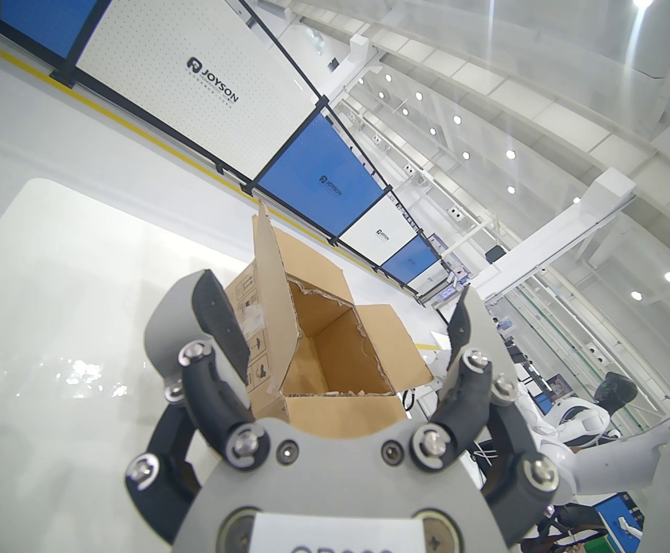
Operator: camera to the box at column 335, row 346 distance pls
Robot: About 0.63 meters
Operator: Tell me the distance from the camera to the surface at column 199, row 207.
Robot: About 1.76 meters
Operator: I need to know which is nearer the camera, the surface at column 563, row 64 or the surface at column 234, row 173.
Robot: The surface at column 234, row 173
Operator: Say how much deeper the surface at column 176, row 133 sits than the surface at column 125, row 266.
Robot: About 1.49 meters
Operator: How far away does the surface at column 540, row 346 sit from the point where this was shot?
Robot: About 7.87 meters
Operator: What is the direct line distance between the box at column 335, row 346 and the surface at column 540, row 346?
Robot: About 9.98 meters
